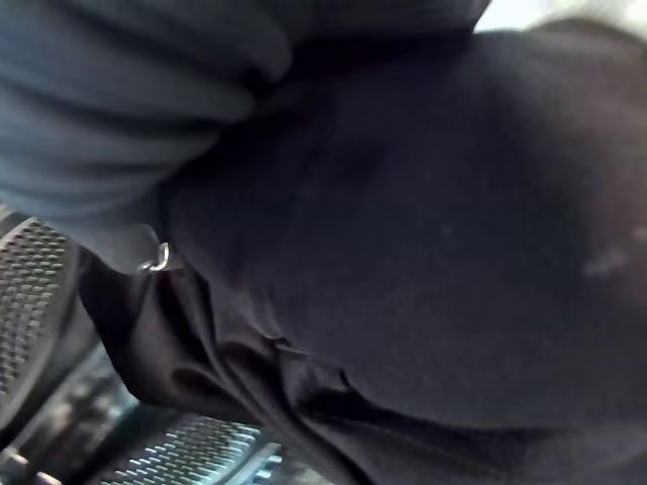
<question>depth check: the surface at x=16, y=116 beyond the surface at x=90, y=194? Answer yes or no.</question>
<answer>no</answer>
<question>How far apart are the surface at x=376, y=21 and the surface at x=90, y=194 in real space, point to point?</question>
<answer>Straight line: 3.4 in.</answer>
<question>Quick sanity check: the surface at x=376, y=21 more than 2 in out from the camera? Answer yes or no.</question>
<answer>yes</answer>
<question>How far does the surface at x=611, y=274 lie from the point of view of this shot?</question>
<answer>Somewhere near 3.0 in.</answer>
